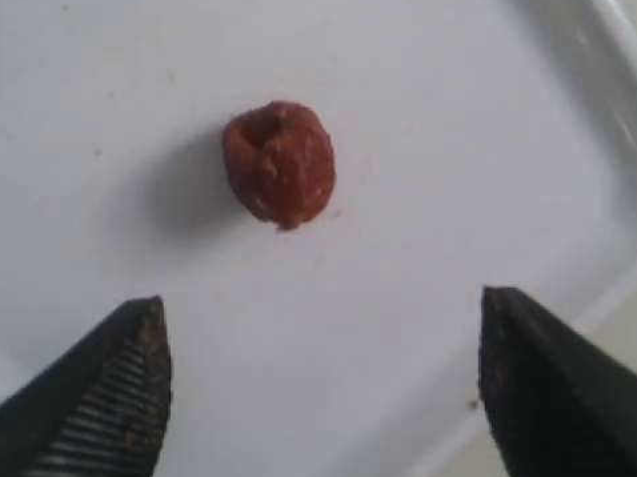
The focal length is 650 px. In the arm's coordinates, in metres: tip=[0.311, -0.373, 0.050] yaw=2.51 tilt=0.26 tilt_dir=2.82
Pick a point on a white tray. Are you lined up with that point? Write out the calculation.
White tray: at (80, 32)
Spot straight below the gripper: (266, 230)
Error right in the picture ≈ -0.041 m
Error up in the picture ≈ 0.051 m
Picture right, in the arm's axes = (cos(yaw), sin(yaw)) = (cos(2.51), sin(2.51)) = (-0.807, 0.590)
Picture up, in the arm's axes = (-sin(yaw), cos(yaw)) = (-0.590, -0.807)
Move = error right * picture right + error up * picture up = -0.041 * (-0.807, 0.590) + 0.051 * (-0.590, -0.807) = (0.003, -0.065) m
Goal = tip + move = (0.311, -0.373) + (0.003, -0.065) = (0.314, -0.438) m
Distance to move = sqrt(0.003^2 + (-0.065)^2) = 0.065 m
Lined up (within 0.02 m)? 0.065 >= 0.02, so no
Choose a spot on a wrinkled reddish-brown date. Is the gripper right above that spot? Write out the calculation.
Wrinkled reddish-brown date: at (279, 149)
Spot straight below the gripper: (266, 230)
Error right in the picture ≈ -0.001 m
Error up in the picture ≈ 0.028 m
Picture right, in the arm's axes = (cos(yaw), sin(yaw)) = (cos(2.51), sin(2.51)) = (-0.807, 0.590)
Picture up, in the arm's axes = (-sin(yaw), cos(yaw)) = (-0.590, -0.807)
Move = error right * picture right + error up * picture up = -0.001 * (-0.807, 0.590) + 0.028 * (-0.590, -0.807) = (-0.016, -0.023) m
Goal = tip + move = (0.311, -0.373) + (-0.016, -0.023) = (0.295, -0.396) m
Distance to move = sqrt((-0.016)^2 + (-0.023)^2) = 0.028 m
Lined up (within 0.02 m)? 0.028 >= 0.02, so no
